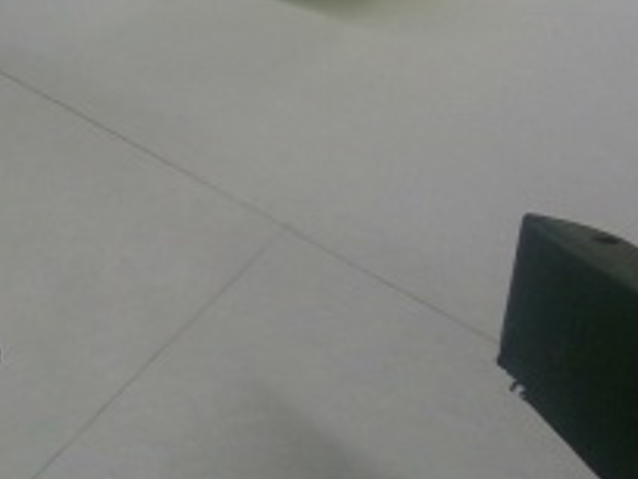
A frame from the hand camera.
the depth at pixel <51, 349>? (Unit: metres)
0.142 m
What distance separates pixel <351, 51> from the camera? (Unit: metres)
0.229 m
Depth-wise, pixel <426, 374> or pixel <567, 255>: which comes first?
pixel <567, 255>
